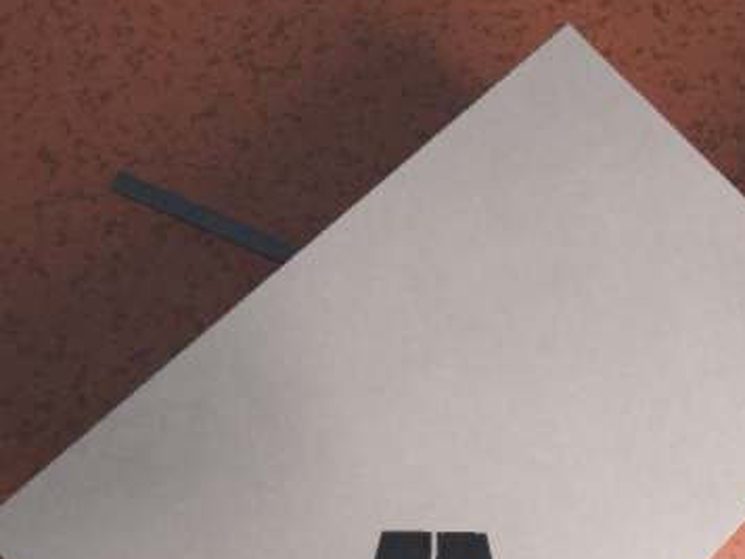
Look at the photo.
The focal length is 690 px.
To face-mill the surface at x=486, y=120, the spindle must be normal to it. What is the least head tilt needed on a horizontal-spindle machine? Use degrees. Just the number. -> 90
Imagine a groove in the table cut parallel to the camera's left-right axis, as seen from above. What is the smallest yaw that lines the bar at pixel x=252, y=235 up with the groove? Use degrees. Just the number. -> 24
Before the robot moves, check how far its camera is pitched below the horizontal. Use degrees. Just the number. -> 75
